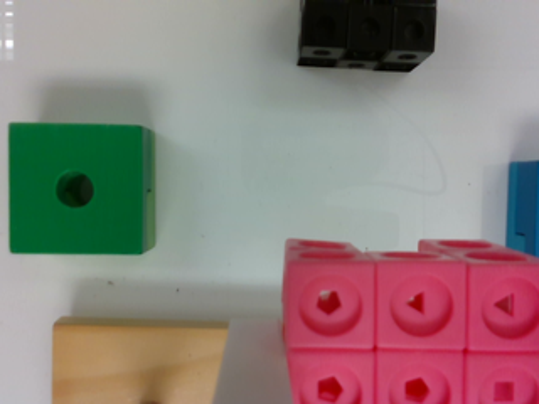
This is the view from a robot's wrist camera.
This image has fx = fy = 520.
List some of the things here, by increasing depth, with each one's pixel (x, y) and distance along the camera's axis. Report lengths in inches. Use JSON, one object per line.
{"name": "black cube block", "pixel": [324, 22], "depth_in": 8.6}
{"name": "black cube block", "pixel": [413, 31], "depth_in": 8.7}
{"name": "black cube block", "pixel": [369, 26], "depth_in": 8.7}
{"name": "wooden block", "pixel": [95, 361], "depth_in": 9.3}
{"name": "black cube block", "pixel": [304, 61], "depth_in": 9.6}
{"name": "green cube", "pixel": [76, 189], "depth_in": 9.6}
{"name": "black cube block", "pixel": [386, 66], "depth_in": 9.7}
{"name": "black cube block", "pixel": [351, 64], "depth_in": 9.7}

